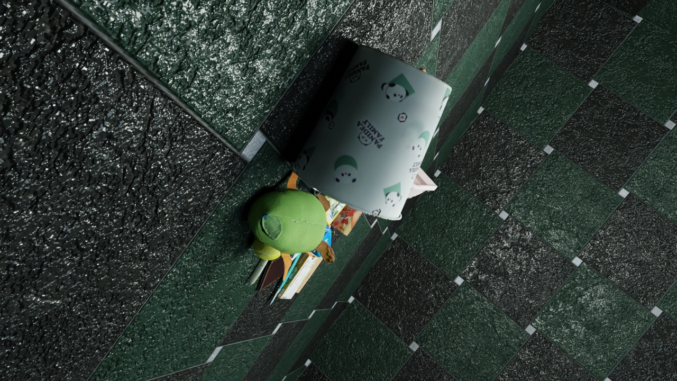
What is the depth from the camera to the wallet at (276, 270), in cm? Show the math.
Edges: (283, 253), (260, 291)
Physical size across the view ≈ 11.1 cm
Size in the image = sqrt((283 - 260)^2 + (291 - 253)^2) = 44 px
Focal length ≈ 490 px
Depth = focal length * physical size / size in the image = 490 * 11.1 / 44 = 123.6 cm
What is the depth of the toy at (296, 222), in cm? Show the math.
Edges: (292, 172), (292, 254)
Physical size across the view ≈ 15.8 cm
Size in the image = 254 - 172 = 82 px
Depth = focal length * physical size / size in the image = 490 * 15.8 / 82 = 94.4 cm
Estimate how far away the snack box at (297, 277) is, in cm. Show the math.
Edges: (312, 253), (284, 299)
Physical size across the view ≈ 15.8 cm
Size in the image = sqrt((312 - 284)^2 + (299 - 253)^2) = 54 px
Depth = focal length * physical size / size in the image = 490 * 15.8 / 54 = 143.4 cm
